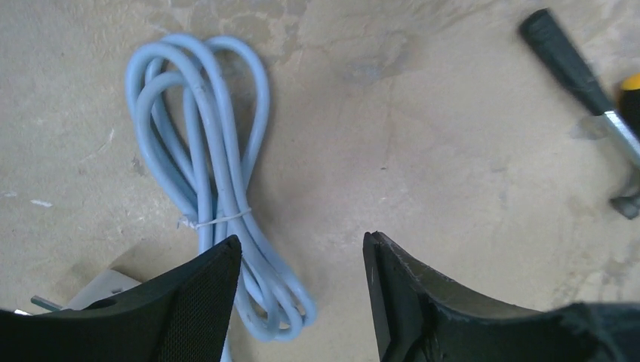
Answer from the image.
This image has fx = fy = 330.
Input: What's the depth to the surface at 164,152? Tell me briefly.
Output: The surface at 164,152 appears at a camera distance of 172 millimetres.
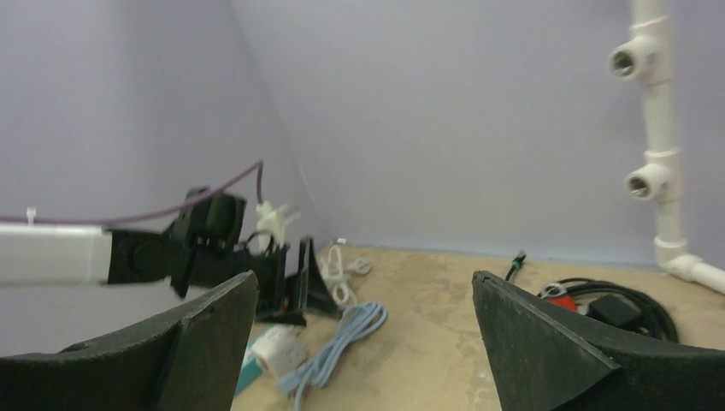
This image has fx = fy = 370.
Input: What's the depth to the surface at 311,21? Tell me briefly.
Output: The surface at 311,21 appears at a camera distance of 703 millimetres.
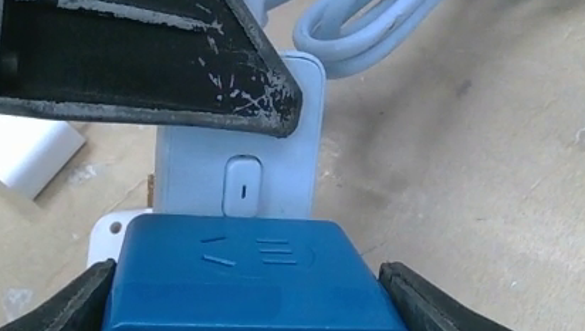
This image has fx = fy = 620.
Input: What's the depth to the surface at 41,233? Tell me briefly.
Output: The surface at 41,233 appears at a camera distance of 300 millimetres.
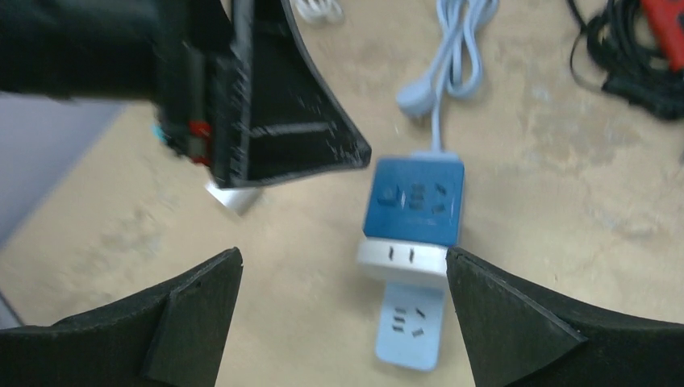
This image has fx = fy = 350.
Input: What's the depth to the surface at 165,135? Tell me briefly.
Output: The surface at 165,135 appears at a camera distance of 147 millimetres.
